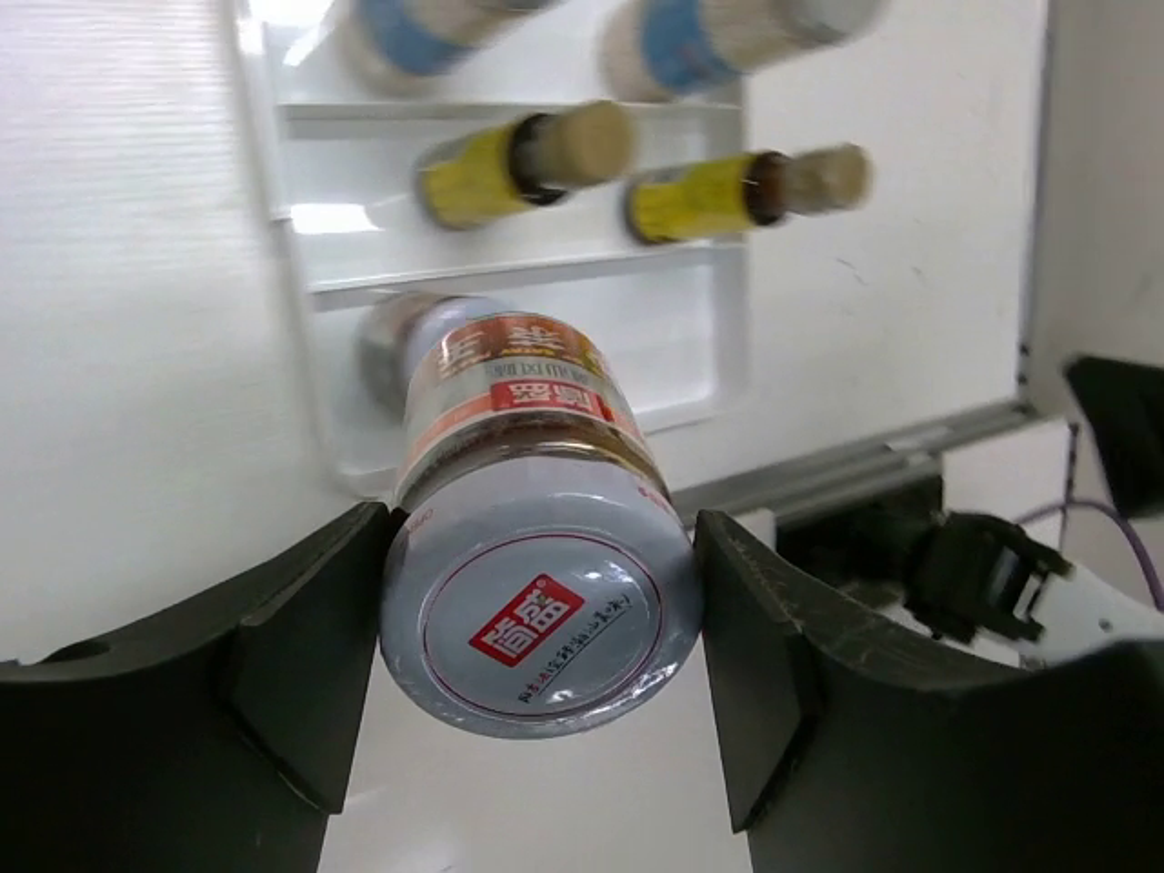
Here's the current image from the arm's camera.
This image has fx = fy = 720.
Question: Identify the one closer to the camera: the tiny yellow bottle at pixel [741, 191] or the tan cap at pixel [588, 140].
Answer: the tan cap

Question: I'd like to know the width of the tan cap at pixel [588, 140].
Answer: 3.5 cm

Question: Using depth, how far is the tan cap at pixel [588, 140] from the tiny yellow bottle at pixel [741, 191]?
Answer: 12.6 cm

